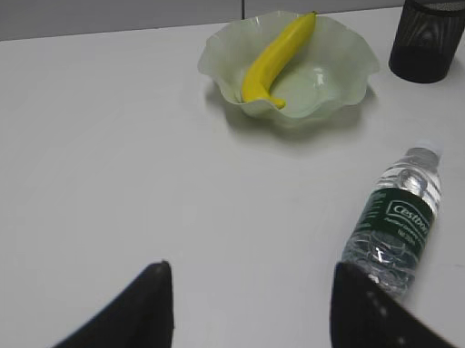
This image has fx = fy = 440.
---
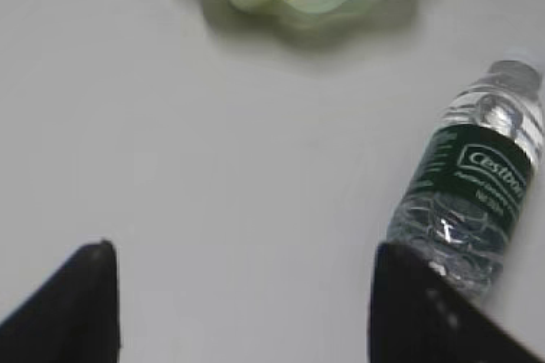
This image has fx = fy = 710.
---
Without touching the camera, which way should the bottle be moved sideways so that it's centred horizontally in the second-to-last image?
Left

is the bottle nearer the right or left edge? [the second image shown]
Right

